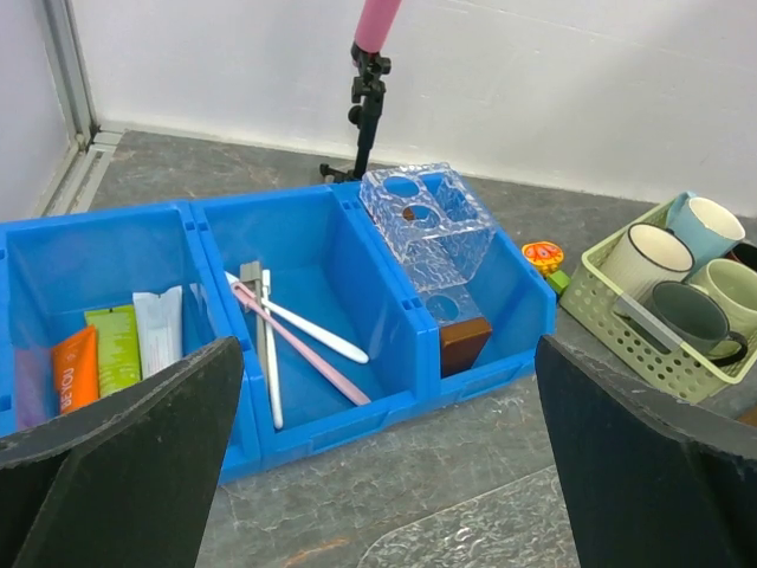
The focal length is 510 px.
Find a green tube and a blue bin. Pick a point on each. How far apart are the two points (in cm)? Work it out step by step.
Green tube: pixel (112, 320), depth ~ 47.8 cm
Blue bin: pixel (293, 230), depth ~ 54.9 cm
Gap in the image plane ~ 18.2 cm
Depth gap = 54.9 - 47.8 = 7.1 cm
Straight-line distance = sqrt(gap in the image plane**2 + depth gap**2) = sqrt(18.2**2 + 7.1**2) = 19.5 cm
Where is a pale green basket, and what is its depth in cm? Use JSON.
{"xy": [677, 372], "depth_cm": 55.8}
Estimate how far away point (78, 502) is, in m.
0.072
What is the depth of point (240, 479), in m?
0.426
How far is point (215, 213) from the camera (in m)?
0.484
